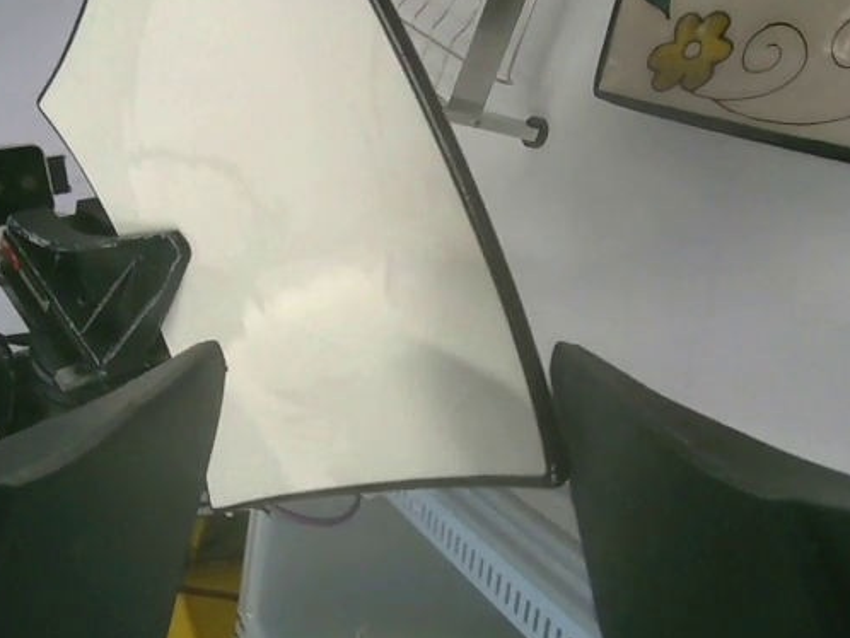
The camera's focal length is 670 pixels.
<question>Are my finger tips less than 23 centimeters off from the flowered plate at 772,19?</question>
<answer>Nope.</answer>
